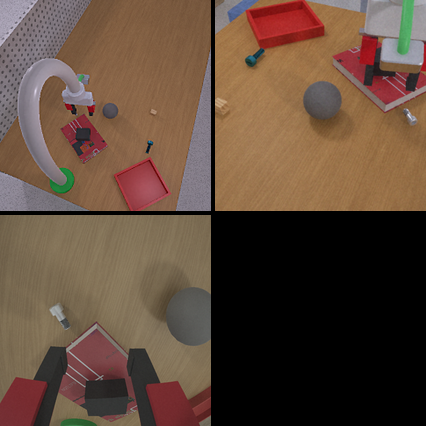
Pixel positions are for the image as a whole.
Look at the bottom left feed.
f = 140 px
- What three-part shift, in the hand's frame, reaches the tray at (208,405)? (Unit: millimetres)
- 318 mm right, 245 mm down, 55 mm forward.
